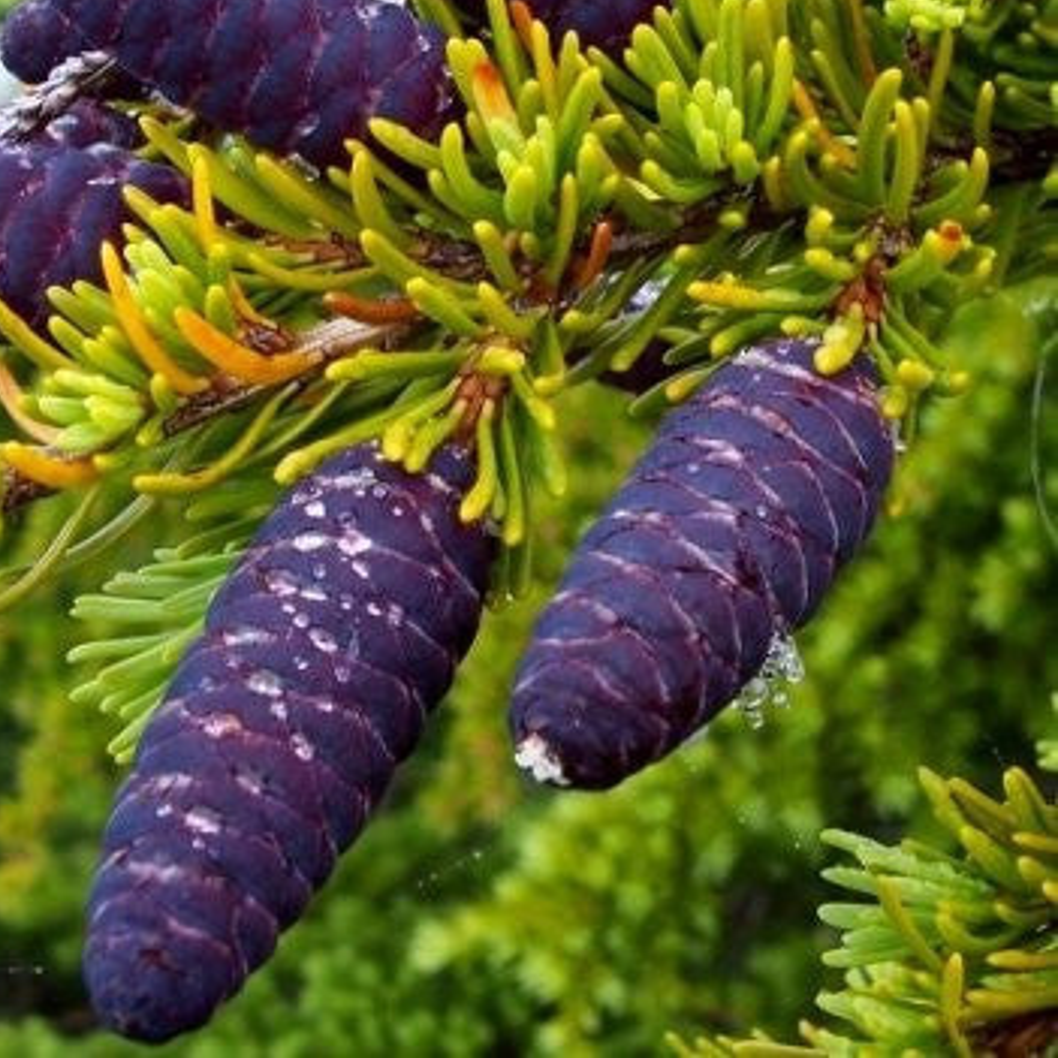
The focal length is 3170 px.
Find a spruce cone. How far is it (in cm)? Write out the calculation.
Location: (278, 730)
Opposite edges: (116, 1026), (441, 453)
Size in the image = √((441 − 116)² + (1026 − 453)²) = 659 px
True size ≈ 5.4 cm
Distance = focal length × true size ÷ size in the image = 3170 × 5.4 ÷ 659 = 26.0 cm
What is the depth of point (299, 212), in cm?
30.1
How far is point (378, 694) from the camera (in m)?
0.263
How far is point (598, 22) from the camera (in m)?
0.293
